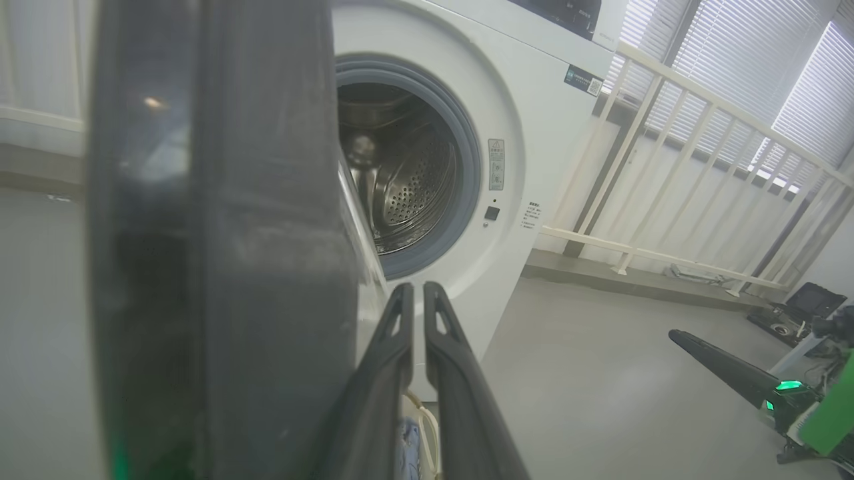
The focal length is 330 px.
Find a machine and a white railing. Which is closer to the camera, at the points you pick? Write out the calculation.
Machine: at (470, 75), depth ~ 45.7 cm
White railing: at (722, 245), depth ~ 191.4 cm
Depths: 45.7 < 191.4
Closer to the camera: machine
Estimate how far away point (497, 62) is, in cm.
44.3
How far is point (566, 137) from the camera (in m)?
0.512
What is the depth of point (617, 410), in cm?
91.4
